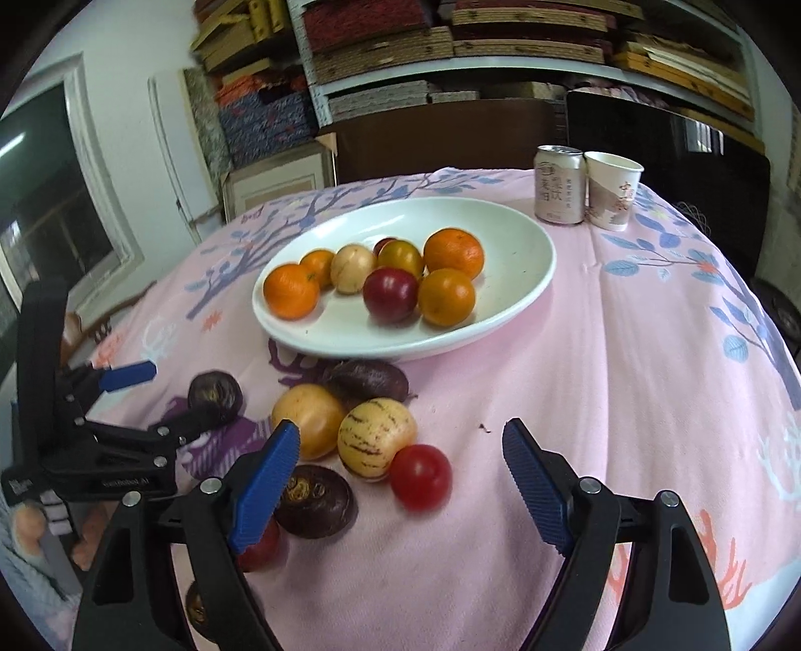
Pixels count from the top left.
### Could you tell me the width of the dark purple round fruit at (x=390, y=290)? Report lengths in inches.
About 1.4 in.

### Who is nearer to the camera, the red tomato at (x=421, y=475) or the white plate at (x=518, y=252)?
The red tomato is closer to the camera.

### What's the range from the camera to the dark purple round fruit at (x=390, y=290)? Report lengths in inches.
Looks like 7.7 in.

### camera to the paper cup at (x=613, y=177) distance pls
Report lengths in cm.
23.7 cm or so.

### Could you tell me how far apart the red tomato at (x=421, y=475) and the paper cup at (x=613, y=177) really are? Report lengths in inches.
approx 13.3 in

